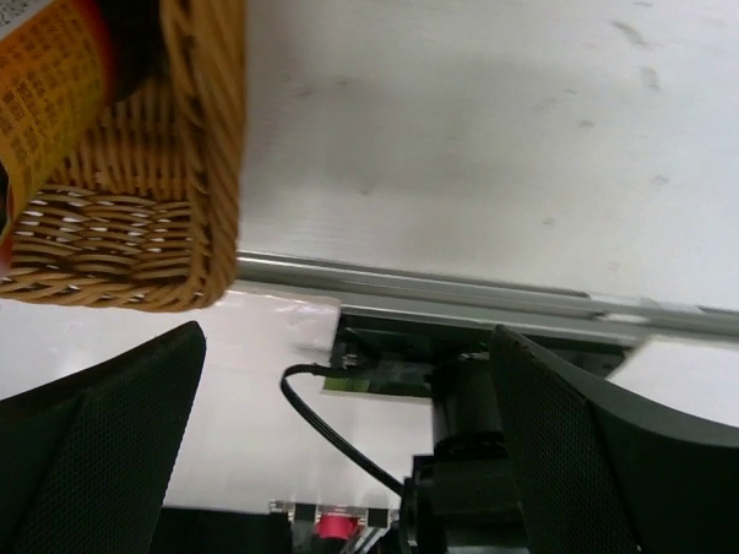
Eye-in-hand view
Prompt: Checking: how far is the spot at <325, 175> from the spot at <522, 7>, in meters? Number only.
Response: 0.103

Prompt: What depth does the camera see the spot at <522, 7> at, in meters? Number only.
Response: 0.161

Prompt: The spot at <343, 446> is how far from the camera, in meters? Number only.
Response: 0.303

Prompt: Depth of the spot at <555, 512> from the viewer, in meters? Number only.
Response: 0.098

